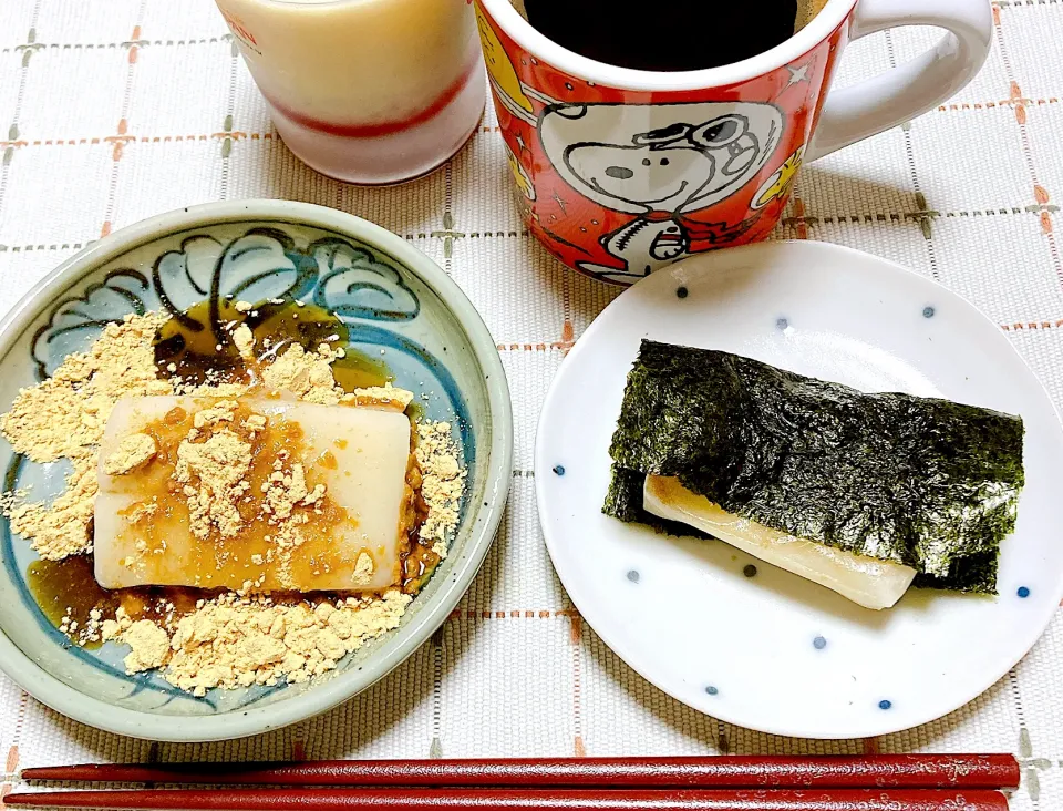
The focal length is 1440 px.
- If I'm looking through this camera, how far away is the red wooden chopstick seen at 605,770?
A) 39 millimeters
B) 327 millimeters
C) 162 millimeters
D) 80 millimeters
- B)
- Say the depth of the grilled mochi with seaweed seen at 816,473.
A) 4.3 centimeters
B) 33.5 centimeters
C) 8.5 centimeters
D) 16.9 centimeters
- B)
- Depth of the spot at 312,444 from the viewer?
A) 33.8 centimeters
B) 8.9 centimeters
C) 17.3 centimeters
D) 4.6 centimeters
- A)
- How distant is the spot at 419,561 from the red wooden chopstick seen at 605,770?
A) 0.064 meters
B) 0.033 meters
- A)
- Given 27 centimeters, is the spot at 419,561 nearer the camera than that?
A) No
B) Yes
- A)
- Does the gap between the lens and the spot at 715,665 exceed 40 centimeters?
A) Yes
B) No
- B)
